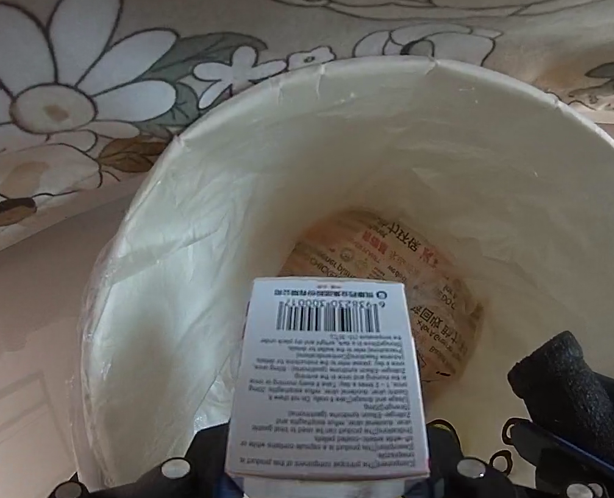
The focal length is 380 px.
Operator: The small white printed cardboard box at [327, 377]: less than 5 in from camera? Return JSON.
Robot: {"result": true}
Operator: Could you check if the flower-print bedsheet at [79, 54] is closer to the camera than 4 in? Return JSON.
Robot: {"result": true}
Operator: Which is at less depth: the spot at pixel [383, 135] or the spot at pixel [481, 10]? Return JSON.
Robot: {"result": "spot at pixel [481, 10]"}
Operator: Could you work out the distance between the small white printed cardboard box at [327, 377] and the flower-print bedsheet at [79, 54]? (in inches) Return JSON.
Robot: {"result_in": 3.4}
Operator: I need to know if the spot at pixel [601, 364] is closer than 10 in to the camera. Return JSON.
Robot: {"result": true}
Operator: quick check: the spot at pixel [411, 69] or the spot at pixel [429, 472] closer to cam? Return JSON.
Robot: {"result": "spot at pixel [429, 472]"}
